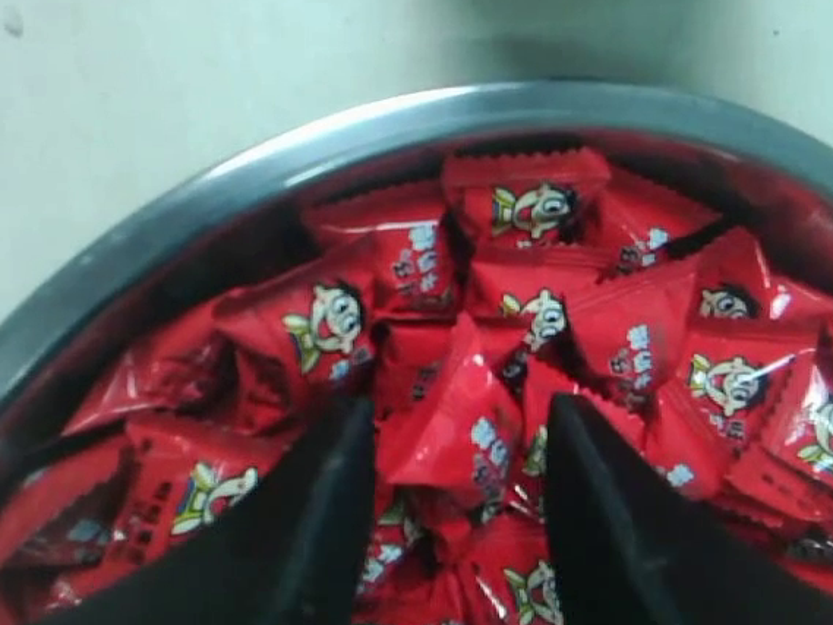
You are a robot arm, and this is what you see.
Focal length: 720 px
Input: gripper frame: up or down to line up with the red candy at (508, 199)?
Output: up
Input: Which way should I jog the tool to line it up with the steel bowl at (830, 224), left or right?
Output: right
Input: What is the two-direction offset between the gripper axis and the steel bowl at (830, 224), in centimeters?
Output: right by 7.1, then up by 2.8
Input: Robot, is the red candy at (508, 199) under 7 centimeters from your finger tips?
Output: Yes
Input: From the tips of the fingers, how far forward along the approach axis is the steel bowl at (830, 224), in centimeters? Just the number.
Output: 3.2
